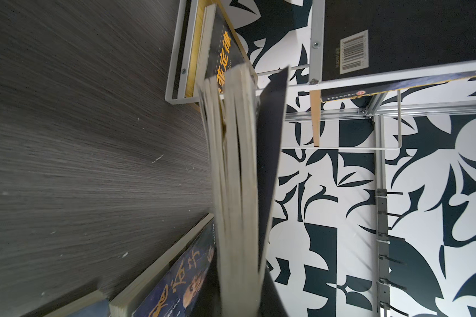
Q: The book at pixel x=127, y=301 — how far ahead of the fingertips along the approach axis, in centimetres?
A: 5.6 centimetres along the approach axis.
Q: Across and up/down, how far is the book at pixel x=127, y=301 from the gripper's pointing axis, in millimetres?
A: It's 118 millimetres left and 134 millimetres down.
